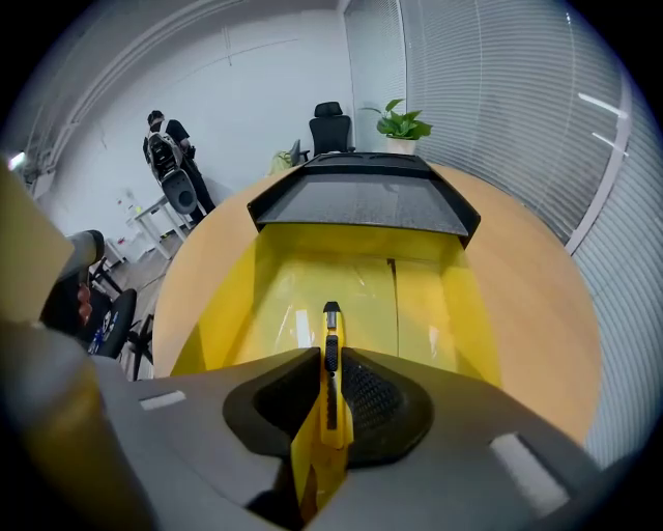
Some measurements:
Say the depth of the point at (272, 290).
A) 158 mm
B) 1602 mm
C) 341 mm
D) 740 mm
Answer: A
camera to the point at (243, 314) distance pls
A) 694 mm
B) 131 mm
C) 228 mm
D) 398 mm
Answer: B
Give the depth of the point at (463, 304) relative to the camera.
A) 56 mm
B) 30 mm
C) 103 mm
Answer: C
